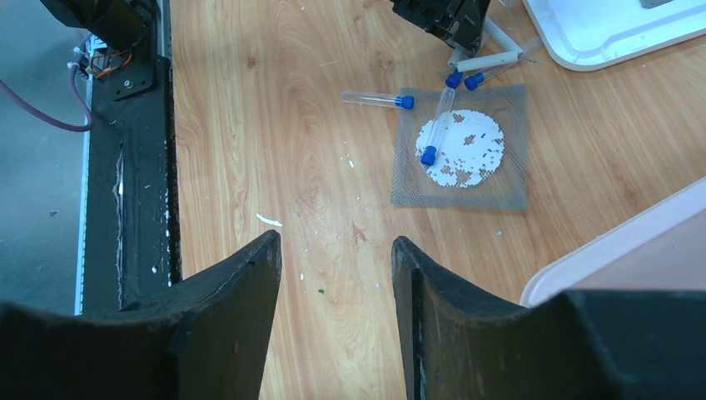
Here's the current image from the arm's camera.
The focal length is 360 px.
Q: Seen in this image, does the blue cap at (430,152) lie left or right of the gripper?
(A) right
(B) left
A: A
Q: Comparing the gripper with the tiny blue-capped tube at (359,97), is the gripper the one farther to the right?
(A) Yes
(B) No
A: B
